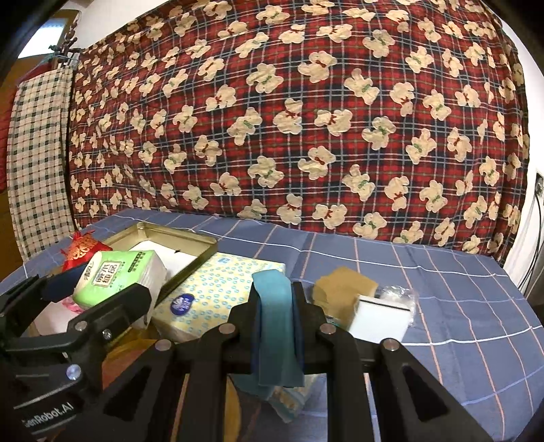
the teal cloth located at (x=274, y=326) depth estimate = 9.3 cm
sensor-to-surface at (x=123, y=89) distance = 40.4 cm
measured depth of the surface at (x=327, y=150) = 38.9 cm
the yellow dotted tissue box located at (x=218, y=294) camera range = 18.3 cm
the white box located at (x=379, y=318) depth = 16.5 cm
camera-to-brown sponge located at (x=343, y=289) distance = 22.0 cm
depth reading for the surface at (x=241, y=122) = 39.1 cm
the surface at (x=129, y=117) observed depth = 44.3 cm
